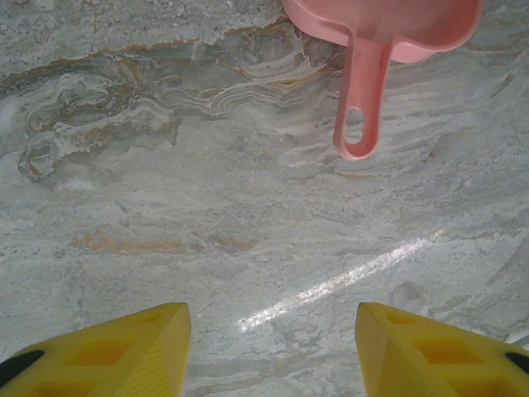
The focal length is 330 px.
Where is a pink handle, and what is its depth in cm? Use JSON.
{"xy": [366, 55], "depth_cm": 20.5}
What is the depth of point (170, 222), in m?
0.223
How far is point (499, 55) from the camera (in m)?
0.243
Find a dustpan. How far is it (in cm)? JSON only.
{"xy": [378, 31], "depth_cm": 23.0}
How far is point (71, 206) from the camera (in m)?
0.214
